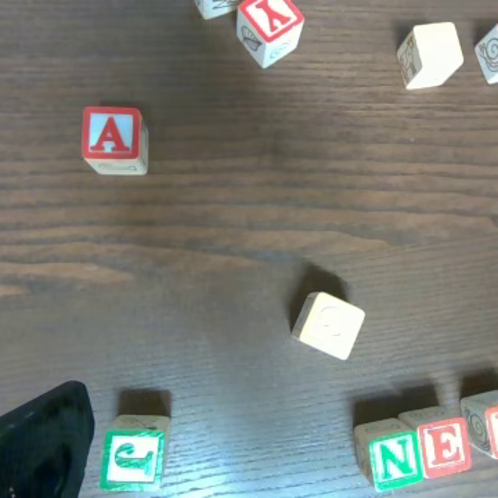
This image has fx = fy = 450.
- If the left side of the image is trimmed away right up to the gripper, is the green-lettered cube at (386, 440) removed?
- no
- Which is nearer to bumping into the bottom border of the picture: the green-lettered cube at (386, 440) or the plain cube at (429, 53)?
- the green-lettered cube
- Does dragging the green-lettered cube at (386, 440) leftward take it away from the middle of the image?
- no
